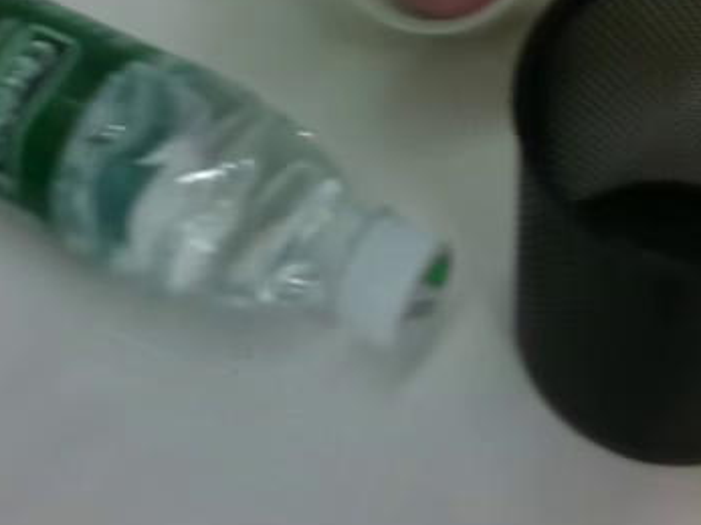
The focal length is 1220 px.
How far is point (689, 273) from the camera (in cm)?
22.1
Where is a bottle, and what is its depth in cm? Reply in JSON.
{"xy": [154, 166], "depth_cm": 30.9}
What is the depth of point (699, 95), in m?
0.299
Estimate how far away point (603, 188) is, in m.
0.334
